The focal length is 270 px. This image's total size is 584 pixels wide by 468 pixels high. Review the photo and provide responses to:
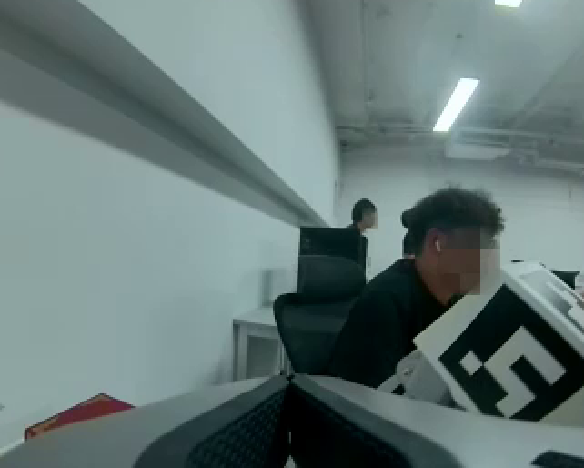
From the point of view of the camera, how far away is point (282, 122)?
143.9 cm

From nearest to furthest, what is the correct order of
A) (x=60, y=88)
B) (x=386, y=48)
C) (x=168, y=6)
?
(x=60, y=88) < (x=168, y=6) < (x=386, y=48)

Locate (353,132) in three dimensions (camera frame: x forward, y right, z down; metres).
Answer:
(4.545, 1.072, -1.772)

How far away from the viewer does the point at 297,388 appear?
9.4cm

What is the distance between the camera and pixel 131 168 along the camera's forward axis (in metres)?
0.650

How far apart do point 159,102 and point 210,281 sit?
677mm

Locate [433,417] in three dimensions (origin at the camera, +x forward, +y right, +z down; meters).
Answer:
(0.068, 0.042, 0.055)

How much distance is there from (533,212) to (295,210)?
15.171ft

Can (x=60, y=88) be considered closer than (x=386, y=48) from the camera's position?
Yes

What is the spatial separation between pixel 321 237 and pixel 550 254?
5.046m

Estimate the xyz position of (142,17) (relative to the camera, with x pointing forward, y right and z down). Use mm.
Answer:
(444, -312, -452)

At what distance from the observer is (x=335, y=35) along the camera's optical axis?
2.492 meters

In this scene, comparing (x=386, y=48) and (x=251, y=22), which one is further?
(x=386, y=48)

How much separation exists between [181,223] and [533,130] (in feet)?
17.588

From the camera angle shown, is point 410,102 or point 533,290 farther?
point 410,102

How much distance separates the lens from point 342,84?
3.332 m

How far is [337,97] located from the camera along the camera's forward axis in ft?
11.909

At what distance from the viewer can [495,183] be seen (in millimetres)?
4251

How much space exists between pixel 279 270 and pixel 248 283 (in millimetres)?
576

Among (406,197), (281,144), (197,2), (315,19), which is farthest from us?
(406,197)

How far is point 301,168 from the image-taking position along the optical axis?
6.183 ft

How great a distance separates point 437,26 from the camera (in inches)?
89.73

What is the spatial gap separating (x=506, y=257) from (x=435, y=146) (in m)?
2.360
